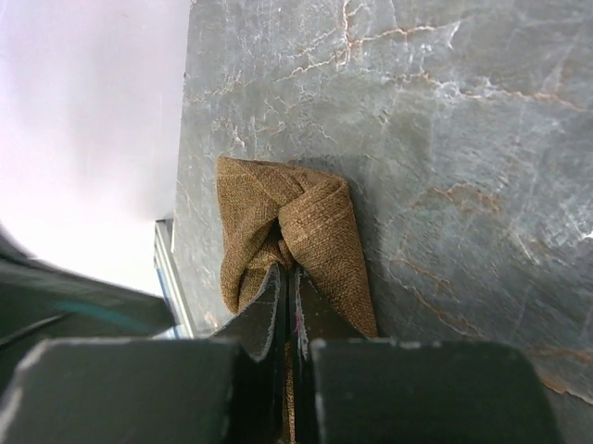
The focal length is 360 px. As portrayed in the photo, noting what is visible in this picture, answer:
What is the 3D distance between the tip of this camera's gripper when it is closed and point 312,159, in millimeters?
49

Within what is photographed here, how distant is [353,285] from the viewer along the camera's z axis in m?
0.122

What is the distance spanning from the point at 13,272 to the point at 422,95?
0.519ft

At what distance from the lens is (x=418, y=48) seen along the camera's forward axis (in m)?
0.101

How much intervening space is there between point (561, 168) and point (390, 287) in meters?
0.061

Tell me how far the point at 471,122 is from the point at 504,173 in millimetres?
15

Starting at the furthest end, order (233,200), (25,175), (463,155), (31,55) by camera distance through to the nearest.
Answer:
(25,175), (31,55), (233,200), (463,155)

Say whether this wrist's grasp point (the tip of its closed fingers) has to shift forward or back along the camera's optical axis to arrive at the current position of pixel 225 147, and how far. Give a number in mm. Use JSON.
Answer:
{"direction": "forward", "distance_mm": 91}

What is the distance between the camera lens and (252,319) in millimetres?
91

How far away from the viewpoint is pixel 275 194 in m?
0.132

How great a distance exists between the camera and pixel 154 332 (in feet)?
0.468

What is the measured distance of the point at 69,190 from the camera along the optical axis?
0.419m

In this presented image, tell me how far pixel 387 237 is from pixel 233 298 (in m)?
0.077

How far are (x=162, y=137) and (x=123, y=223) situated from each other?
14.0cm

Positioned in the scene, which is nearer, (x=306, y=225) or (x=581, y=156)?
(x=581, y=156)

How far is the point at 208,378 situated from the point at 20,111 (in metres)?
0.418

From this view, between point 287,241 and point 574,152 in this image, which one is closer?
point 574,152

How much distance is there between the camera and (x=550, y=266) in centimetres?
7.7

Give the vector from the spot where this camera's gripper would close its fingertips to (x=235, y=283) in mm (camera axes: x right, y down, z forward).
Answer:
(-23, 5, 6)

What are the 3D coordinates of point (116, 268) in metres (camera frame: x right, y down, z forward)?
(-0.263, 0.068, 0.531)

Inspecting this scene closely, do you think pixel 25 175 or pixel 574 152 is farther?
pixel 25 175

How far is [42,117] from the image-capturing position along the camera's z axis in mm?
354

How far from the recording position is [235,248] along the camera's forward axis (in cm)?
14.7

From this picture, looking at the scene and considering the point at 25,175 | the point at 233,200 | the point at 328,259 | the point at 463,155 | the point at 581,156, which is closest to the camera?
the point at 581,156

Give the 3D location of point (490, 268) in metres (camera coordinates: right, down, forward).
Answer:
(0.049, 0.011, 0.089)

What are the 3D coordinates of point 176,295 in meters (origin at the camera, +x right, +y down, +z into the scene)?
(-0.142, 0.087, 0.434)

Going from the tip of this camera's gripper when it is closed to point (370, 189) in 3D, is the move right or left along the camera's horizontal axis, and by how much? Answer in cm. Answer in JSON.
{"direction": "right", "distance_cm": 2.8}
